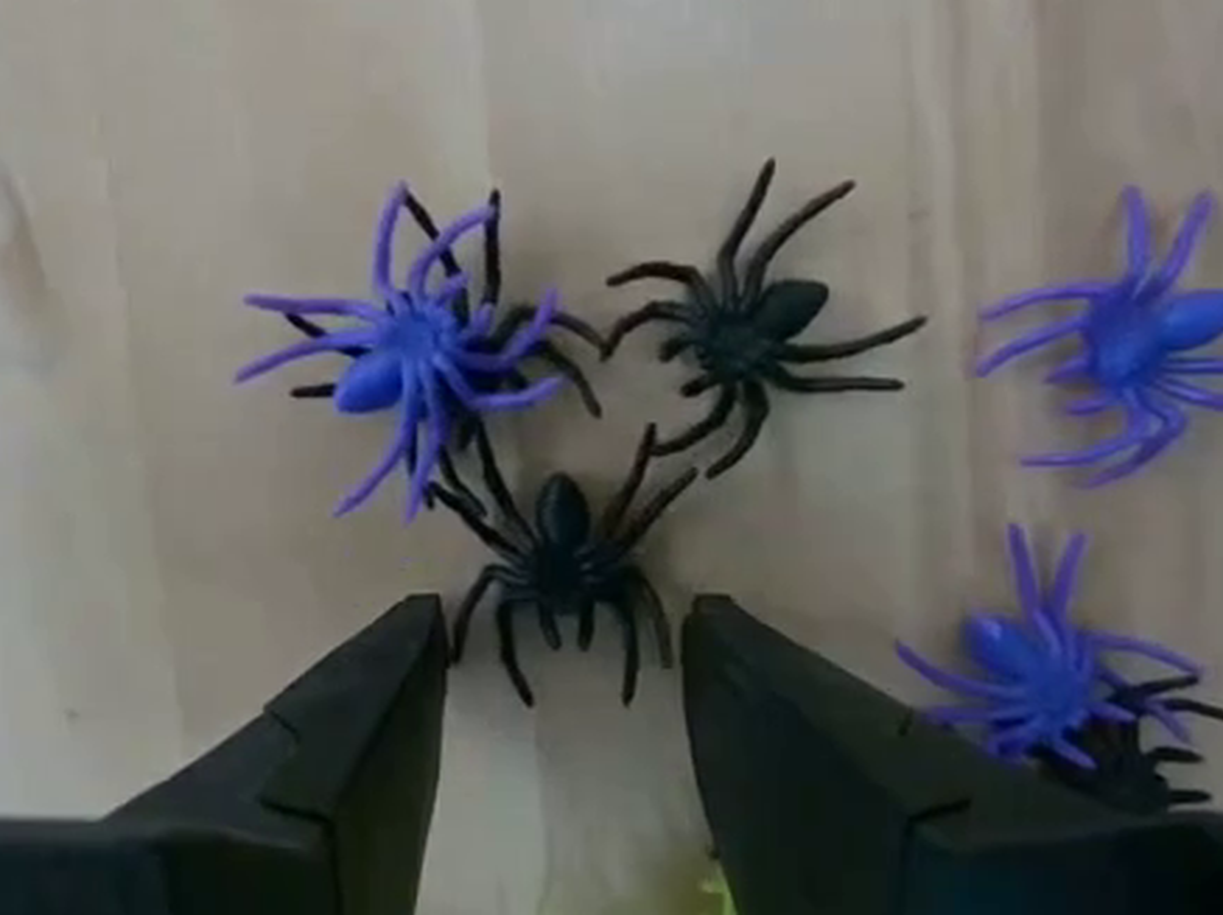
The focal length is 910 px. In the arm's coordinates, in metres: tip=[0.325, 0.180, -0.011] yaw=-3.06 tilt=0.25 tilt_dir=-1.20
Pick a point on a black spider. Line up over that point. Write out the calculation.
Black spider: at (561, 552)
Going straight down, the gripper lands at: (573, 644)
Error right in the picture ≈ -0.002 m
Error up in the picture ≈ 0.012 m
Picture right, in the arm's axes = (cos(yaw), sin(yaw)) = (cos(-3.06), sin(-3.06)) = (-0.997, -0.082)
Picture up, in the arm's axes = (-sin(yaw), cos(yaw)) = (0.082, -0.997)
Move = error right × picture right + error up × picture up = -0.002 × (-0.997, -0.082) + 0.012 × (0.082, -0.997) = (0.003, -0.012) m
Goal = tip + move = (0.325, 0.180) + (0.003, -0.012) = (0.328, 0.168) m
Distance to move = √(0.003² + (-0.012)²) = 0.012 m
Already lined up (within 0.02 m)? 0.012 < 0.02, so yes
